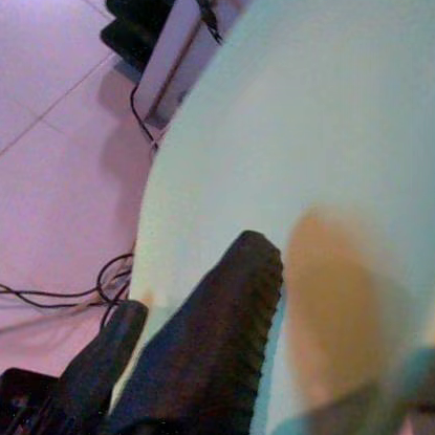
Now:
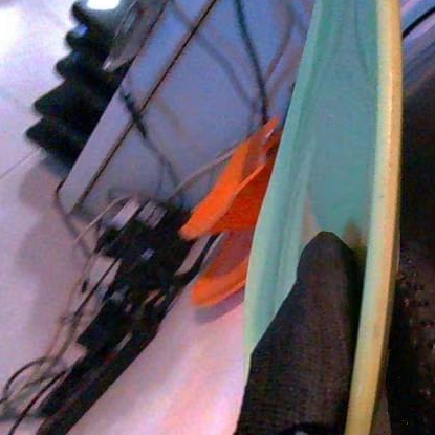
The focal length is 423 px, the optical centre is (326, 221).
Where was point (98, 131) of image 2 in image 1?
[167, 28]
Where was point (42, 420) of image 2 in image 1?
hidden
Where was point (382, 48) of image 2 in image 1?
moved
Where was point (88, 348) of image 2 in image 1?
hidden
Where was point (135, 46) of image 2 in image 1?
out of view
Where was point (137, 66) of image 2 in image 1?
out of view
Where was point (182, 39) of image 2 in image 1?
out of view
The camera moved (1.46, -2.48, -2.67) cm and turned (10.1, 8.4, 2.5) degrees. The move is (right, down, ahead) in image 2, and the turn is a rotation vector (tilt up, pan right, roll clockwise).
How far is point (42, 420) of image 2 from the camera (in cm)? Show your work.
Match in image 1: hidden, so can't triangulate
Depth by eye: about 58.0 cm
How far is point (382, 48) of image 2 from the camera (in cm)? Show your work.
Match in image 1: it moved, so can't triangulate
Depth by eye: about 7.1 cm
